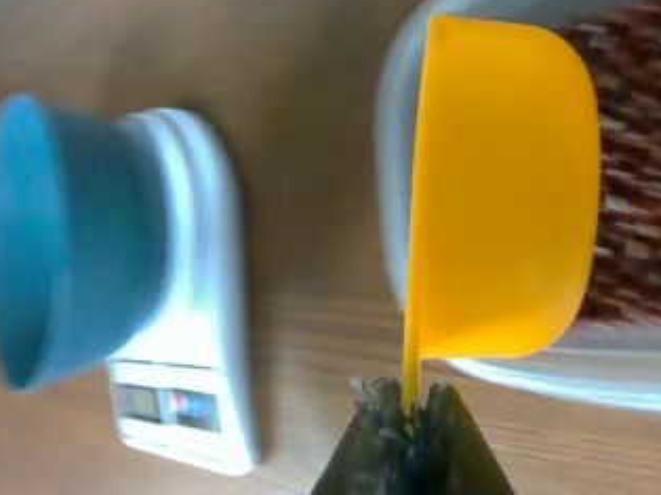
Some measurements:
Q: Estimate the camera's range to the yellow scoop.
[A] 18.8 centimetres
[B] 10.6 centimetres
[C] 33.4 centimetres
A: B
Q: How long is the yellow scoop, as best you can tell?
[A] 1.2 centimetres
[B] 5.6 centimetres
[C] 3.3 centimetres
[D] 2.0 centimetres
A: B
Q: Judging from the image, how far is the yellow scoop at column 506, row 123 from the scale at column 179, row 367?
[A] 9.8 centimetres
[B] 5.1 centimetres
[C] 19.0 centimetres
[D] 36.9 centimetres
A: D
Q: Find the distance between the scale and the camera.
[A] 41.3 centimetres
[B] 14.4 centimetres
[C] 24.4 centimetres
[D] 8.5 centimetres
A: A
